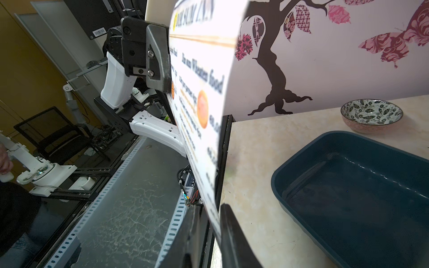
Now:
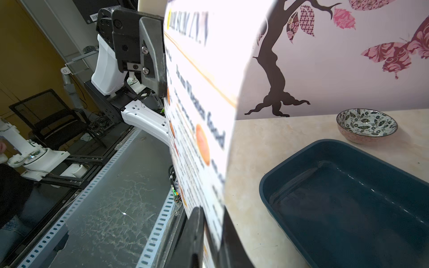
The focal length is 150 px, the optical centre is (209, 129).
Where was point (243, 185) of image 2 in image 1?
[253, 184]
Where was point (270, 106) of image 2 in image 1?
[273, 105]
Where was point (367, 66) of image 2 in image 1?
[365, 58]
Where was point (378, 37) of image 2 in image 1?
[374, 29]
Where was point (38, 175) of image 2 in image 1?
[46, 191]
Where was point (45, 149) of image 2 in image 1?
[53, 164]
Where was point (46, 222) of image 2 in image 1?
[57, 236]
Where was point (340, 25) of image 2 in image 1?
[335, 20]
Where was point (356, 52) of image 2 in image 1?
[353, 45]
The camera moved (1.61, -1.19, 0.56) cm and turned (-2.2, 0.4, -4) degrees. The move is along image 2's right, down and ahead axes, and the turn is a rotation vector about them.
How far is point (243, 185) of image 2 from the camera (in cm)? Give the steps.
Match in image 1: (253, 184)
Lens distortion: small
Without the rotation = (253, 184) rotated by (2.2, -0.4, 4) degrees = (248, 180)
Disparity in x = 248 − 243 = 5 px, too small to triangulate
Depth ≈ 42.3 cm
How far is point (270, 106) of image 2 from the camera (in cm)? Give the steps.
Match in image 1: (273, 105)
Lens distortion: small
Without the rotation = (273, 105) rotated by (2.2, -0.4, 4) degrees = (274, 104)
Disparity in x = 274 − 270 = 4 px, too small to triangulate
Depth ≈ 64.4 cm
